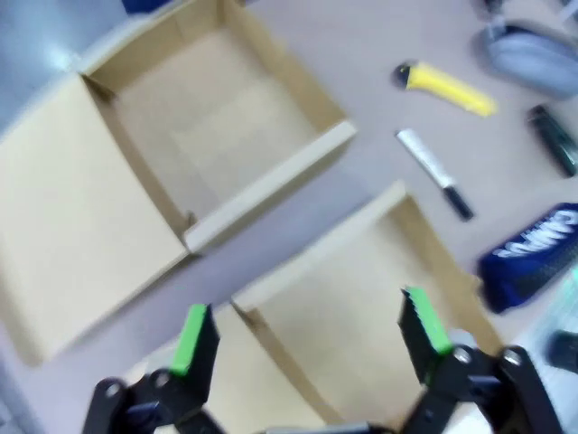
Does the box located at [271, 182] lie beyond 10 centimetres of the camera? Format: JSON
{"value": true}
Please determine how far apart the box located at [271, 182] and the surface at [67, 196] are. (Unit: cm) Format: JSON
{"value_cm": 19.2}
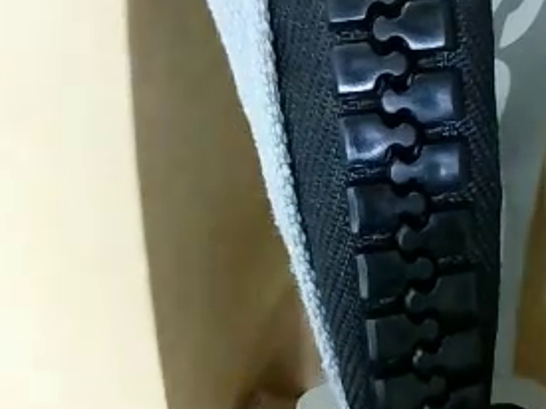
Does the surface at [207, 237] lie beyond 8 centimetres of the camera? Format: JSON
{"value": true}
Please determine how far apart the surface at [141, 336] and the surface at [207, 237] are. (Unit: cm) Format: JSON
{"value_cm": 3.1}
